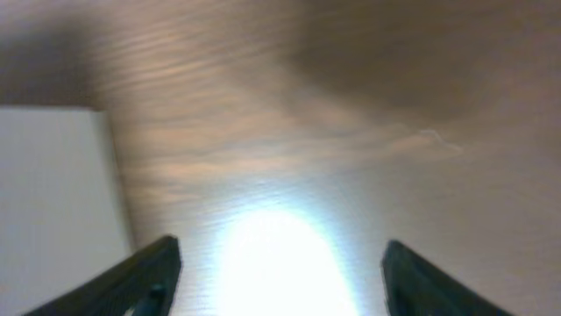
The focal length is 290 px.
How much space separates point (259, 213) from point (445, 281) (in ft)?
0.443

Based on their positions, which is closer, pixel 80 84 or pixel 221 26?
pixel 221 26

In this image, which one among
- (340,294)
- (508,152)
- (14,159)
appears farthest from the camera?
(340,294)

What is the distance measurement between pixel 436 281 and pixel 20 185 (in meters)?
0.180

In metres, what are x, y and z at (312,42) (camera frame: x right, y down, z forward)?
(0.021, -0.069, 0.171)

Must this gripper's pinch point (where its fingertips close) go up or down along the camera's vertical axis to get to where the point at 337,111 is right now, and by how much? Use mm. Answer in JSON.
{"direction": "up", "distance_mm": 62}

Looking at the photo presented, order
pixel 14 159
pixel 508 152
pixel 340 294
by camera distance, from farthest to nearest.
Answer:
1. pixel 340 294
2. pixel 508 152
3. pixel 14 159

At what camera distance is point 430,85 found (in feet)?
0.535

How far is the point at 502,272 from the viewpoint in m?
0.171

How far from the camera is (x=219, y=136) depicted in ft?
0.622

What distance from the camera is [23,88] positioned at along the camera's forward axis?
210mm

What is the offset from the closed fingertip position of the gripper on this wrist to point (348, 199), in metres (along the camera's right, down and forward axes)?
(0.045, -0.008, 0.086)

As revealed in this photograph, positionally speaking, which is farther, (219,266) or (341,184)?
(219,266)

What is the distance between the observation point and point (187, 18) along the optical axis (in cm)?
18.2

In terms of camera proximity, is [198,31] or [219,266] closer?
[198,31]

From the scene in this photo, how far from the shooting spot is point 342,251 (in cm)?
18.6

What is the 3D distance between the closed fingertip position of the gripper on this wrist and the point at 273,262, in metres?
0.108

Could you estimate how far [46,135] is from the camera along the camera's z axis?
15.7 cm

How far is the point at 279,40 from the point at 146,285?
148 millimetres

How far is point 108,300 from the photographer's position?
6.3cm

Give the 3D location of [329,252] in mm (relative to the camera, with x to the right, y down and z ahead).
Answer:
(34, 63, 188)

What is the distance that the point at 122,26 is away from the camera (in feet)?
0.624

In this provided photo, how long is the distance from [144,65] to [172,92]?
0.088 ft

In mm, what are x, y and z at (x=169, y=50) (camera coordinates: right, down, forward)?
(-71, -70, 187)

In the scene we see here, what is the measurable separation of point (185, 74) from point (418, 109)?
147 millimetres

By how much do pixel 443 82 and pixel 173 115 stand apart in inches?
6.66

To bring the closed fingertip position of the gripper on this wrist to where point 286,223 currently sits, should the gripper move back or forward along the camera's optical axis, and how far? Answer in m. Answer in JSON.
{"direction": "forward", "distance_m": 0.095}
